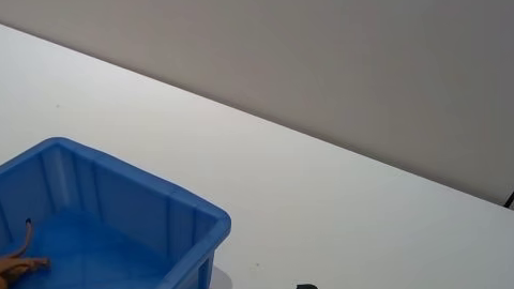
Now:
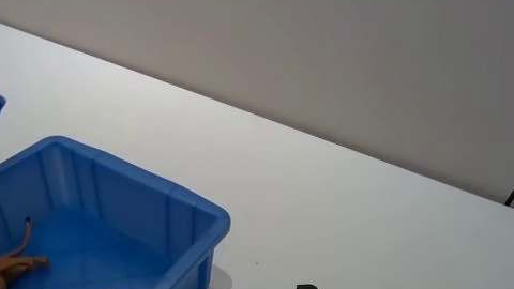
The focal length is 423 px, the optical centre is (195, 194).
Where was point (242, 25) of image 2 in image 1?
[242, 26]
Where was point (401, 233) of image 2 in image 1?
[400, 235]
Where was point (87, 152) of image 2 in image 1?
[88, 153]
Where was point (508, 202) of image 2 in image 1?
[507, 204]
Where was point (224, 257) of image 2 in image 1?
[224, 258]
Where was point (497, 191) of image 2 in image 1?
[496, 192]
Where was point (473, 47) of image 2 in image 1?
[473, 49]
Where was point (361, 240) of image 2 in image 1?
[361, 241]
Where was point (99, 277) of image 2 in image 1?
[99, 278]
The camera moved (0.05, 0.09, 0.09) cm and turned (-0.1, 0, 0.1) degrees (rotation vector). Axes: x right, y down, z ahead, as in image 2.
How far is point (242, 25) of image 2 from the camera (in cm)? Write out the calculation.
In image 1: (242, 26)
Lens distortion: small
Corrected for the turn = (242, 26) rotated by (0.1, 0, -0.1) degrees = (242, 25)
Shift in x = 242 − 242 = 0 px, too small to triangulate
Estimated depth ≈ 50.3 cm
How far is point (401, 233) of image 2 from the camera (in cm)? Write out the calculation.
In image 1: (400, 235)
Lens distortion: small
Corrected for the turn = (400, 235) rotated by (0.1, 0, -0.1) degrees = (400, 234)
Shift in x = 400 − 401 = -1 px, too small to triangulate
Estimated depth ≈ 38.8 cm
